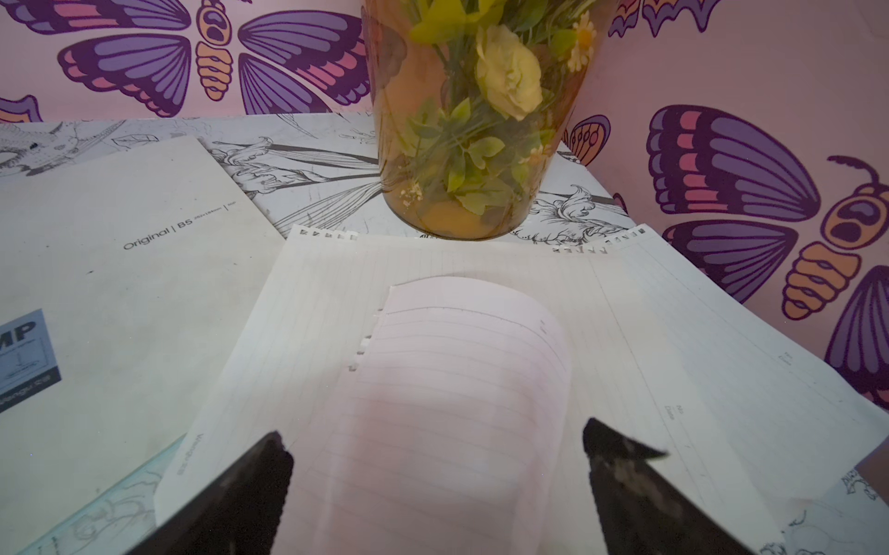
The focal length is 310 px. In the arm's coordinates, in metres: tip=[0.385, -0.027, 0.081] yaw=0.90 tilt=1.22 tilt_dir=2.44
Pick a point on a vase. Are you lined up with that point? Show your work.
Vase: pixel (463, 143)
Where the gripper would land if it went straight down: (428, 499)
Offset right in the image ≈ 0.015 m
Offset up in the image ≈ 0.168 m
Image right, in the arm's axes = (cos(yaw), sin(yaw)) = (cos(0.90), sin(0.90)) = (0.622, 0.783)
Image up, in the arm's axes = (-sin(yaw), cos(yaw)) = (-0.783, 0.622)
Move = offset right × image right + offset up × image up = 0.015 × (0.622, 0.783) + 0.168 × (-0.783, 0.622) = (-0.122, 0.116) m
Target = tip + move = (0.385, -0.027) + (-0.122, 0.116) = (0.263, 0.089) m
Distance to move = √((-0.122)² + 0.116²) = 0.168 m
Lined up (within 0.02 m)? 0.168 ≥ 0.02, so no
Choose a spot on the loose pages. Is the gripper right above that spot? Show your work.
Loose pages: pixel (673, 336)
Where the gripper would land if it went straight down: (428, 499)
Offset right in the image ≈ 0.168 m
Offset up in the image ≈ 0.090 m
Image right, in the arm's axes = (cos(yaw), sin(yaw)) = (cos(0.90), sin(0.90)) = (0.622, 0.783)
Image up, in the arm's axes = (-sin(yaw), cos(yaw)) = (-0.783, 0.622)
Move = offset right × image right + offset up × image up = 0.168 × (0.622, 0.783) + 0.090 × (-0.783, 0.622) = (0.034, 0.188) m
Target = tip + move = (0.385, -0.027) + (0.034, 0.188) = (0.419, 0.161) m
Distance to move = √(0.034² + 0.188²) = 0.191 m
Lined up (within 0.02 m)? 0.191 ≥ 0.02, so no
